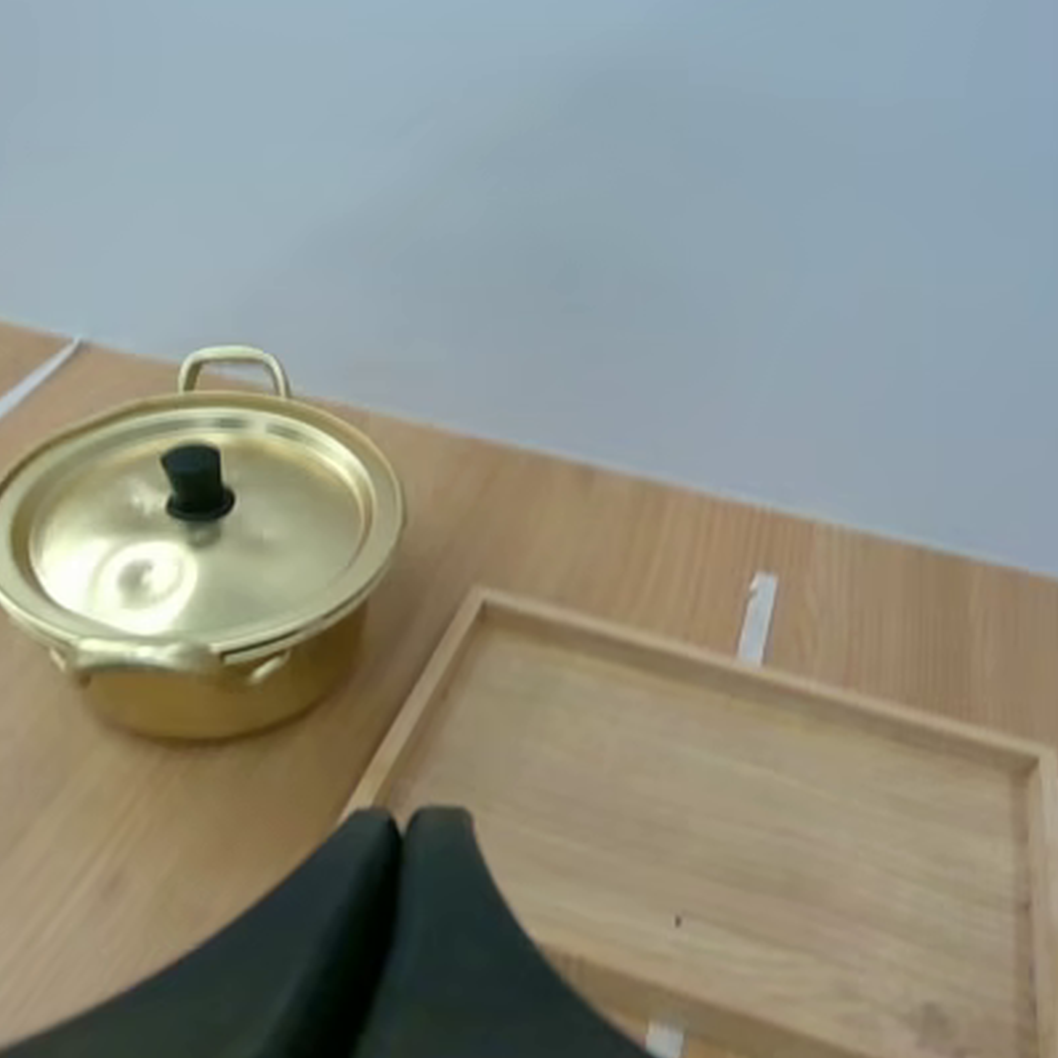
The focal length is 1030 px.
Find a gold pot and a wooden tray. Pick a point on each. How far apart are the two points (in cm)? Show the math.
Gold pot: at (195, 540), depth ≈ 40.6 cm
Wooden tray: at (793, 870), depth ≈ 38.9 cm
Offset in the image plane ≈ 26.3 cm
Depth offset = 40.6 - 38.9 = 1.7 cm
Total distance = sqrt(offset in the image plane^2 + depth offset^2) = sqrt(26.3^2 + 1.7^2) = 26.4 cm
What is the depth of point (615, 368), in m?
0.551
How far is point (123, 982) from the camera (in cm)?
34.7
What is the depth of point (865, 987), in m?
0.356
